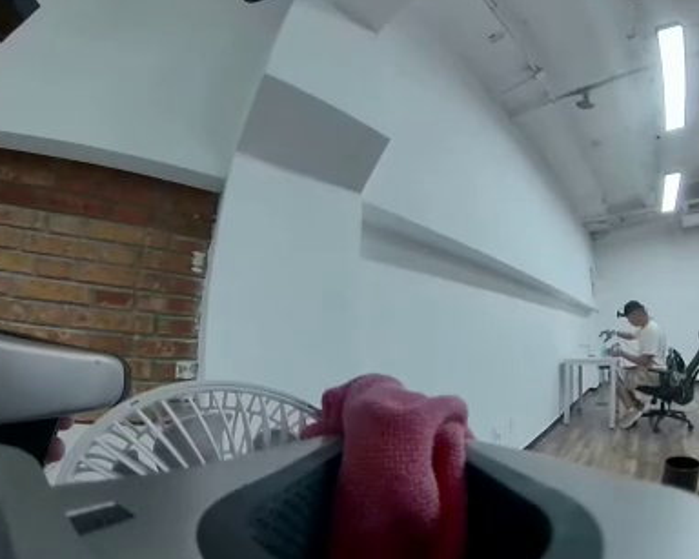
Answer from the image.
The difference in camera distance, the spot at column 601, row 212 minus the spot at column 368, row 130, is 2.51 m.
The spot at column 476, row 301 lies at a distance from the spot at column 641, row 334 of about 2.05 m.
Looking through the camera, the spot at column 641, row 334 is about 1.69 m away.
